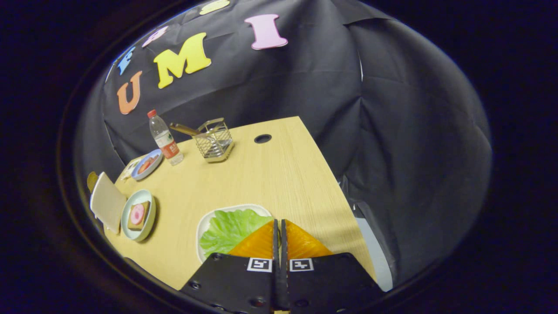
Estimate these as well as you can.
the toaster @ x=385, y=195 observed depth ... no toaster in view
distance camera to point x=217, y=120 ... 37.9cm
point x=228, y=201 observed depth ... 24.9cm
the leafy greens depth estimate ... 18.4cm
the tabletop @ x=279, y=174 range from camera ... 29.3cm
